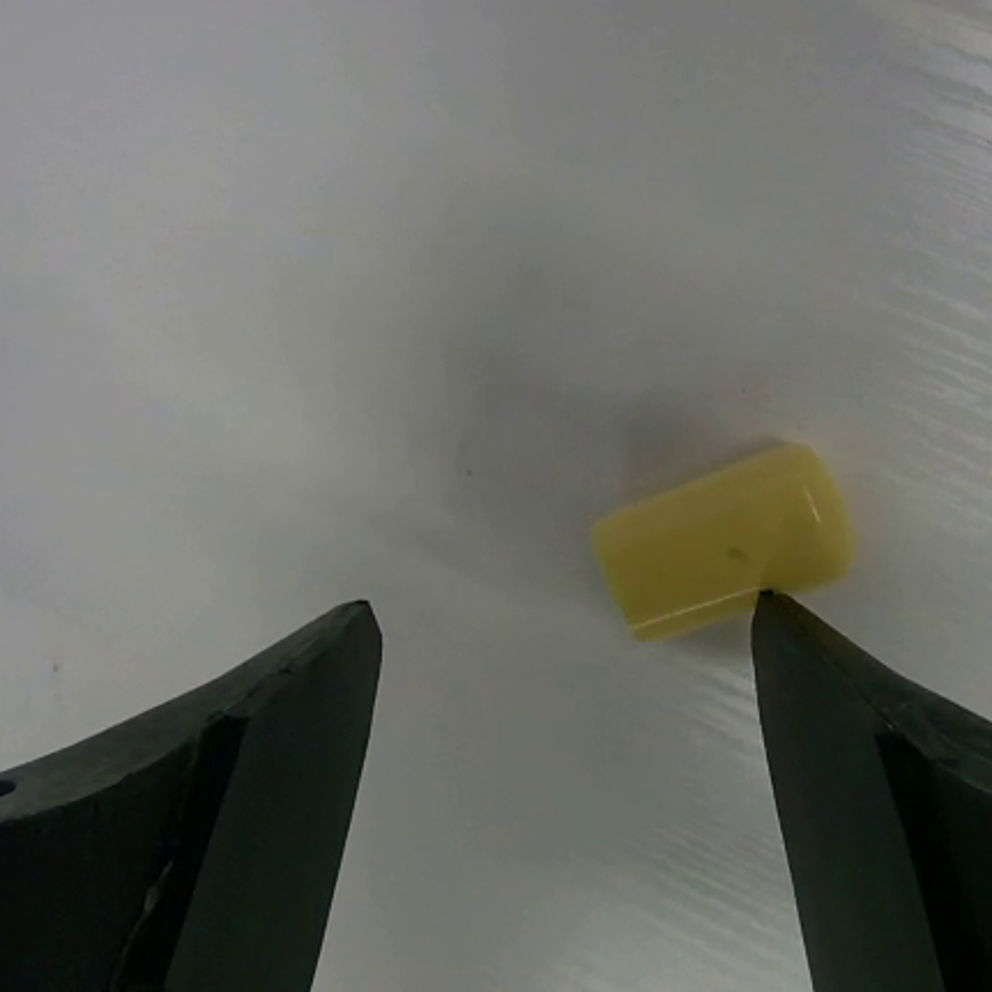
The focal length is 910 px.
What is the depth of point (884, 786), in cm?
8.2
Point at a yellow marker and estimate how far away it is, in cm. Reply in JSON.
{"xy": [691, 553], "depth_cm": 15.4}
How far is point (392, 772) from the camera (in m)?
0.197
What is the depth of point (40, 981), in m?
0.062
